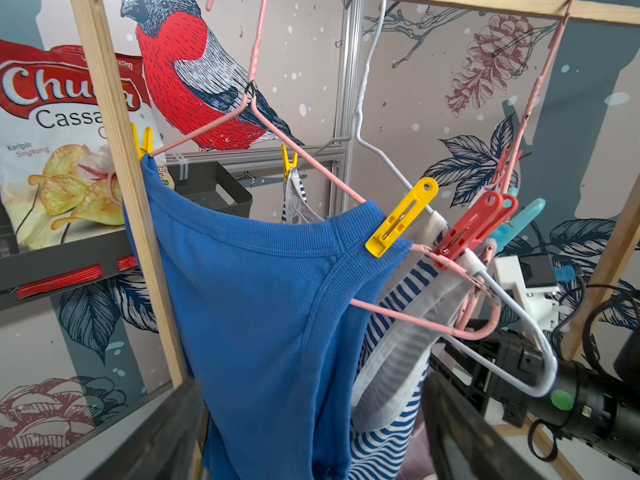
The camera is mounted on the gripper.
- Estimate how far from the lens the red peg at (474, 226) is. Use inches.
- approximately 7.2 inches
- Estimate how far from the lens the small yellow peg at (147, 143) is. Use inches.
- approximately 10.9 inches
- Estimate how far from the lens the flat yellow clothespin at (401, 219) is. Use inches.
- approximately 7.0 inches
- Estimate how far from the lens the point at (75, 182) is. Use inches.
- approximately 11.9 inches
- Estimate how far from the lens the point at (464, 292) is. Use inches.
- approximately 7.3 inches
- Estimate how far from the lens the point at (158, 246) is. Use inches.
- approximately 10.9 inches
